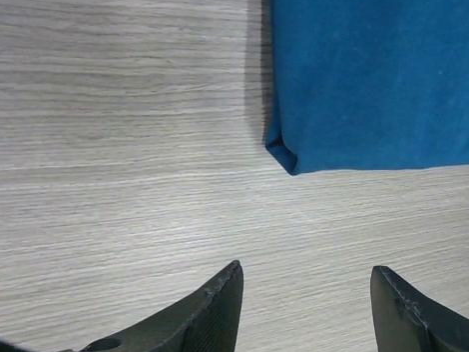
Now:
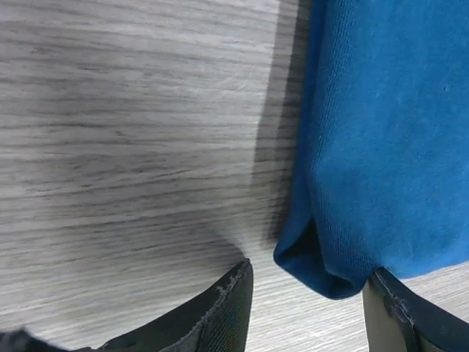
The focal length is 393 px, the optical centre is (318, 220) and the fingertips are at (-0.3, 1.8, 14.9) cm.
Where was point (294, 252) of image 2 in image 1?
[276, 143]
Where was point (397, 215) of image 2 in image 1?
[345, 115]
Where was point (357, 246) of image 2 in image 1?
[307, 132]
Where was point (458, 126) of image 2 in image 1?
[382, 52]
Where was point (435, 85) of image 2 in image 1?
[360, 25]
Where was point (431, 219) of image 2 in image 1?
[377, 122]
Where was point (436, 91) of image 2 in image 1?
[361, 29]
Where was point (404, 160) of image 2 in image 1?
[347, 76]
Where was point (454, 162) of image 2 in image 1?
[385, 78]
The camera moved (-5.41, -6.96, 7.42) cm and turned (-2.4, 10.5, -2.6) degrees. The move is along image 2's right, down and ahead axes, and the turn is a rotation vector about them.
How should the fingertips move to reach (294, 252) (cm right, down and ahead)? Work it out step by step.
In image 1: (276, 143)
Lens distortion: small
Corrected for the turn = (276, 143) rotated by (2.4, -10.5, 2.6) degrees = (204, 119)
Parallax in y = 119 - 252 = -133 px
Pixels from centre = 119 - 220 = -101 px
Depth = (focal length * move down - pixels from centre * move ahead) / parallax = (393 * (-6.96) - (-101) * 7.42) / (-133) = (-2735.28 - (-749.42)) / (-133) = -1985.86 / (-133) = 14.9 cm
Right of the camera = (x - centre x) * depth / focal length = (294 - 318) * 14.9 / 393 = -0.9 cm
Down from the camera = (y - centre y) * depth / focal length = (252 - 220) * 14.9 / 393 = 1.2 cm
Offset = (right, down, depth) - fingertips = (-0.9, 1.2, 14.9) - (-0.3, 1.8, 14.9) = (-0.6, -0.6, 0.0) cm
Between the fingers? maybe
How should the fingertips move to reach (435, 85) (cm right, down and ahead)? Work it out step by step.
In image 1: (360, 25)
Lens distortion: small
Corrected for the turn = (360, 25) rotated by (2.4, -10.5, 2.6) degrees = (297, 6)
Parallax in x = 297 - 435 = -138 px
Pixels from centre = 297 - 318 = -21 px
Depth = (focal length * move right - pixels from centre * move ahead) / parallax = (393 * (-5.41) - (-21) * 7.42) / (-138) = (-2126.13 - (-155.82)) / (-138) = -1970.31 / (-138) = 14.3 cm
Right of the camera = (x - centre x) * depth / focal length = (435 - 318) * 14.3 / 393 = 4.3 cm
Down from the camera = (y - centre y) * depth / focal length = (85 - 220) * 14.3 / 393 = -4.9 cm
Offset = (right, down, depth) - fingertips = (4.3, -4.9, 14.3) - (-0.3, 1.8, 14.9) = (4.6, -6.7, -0.6) cm
Between the fingers? no
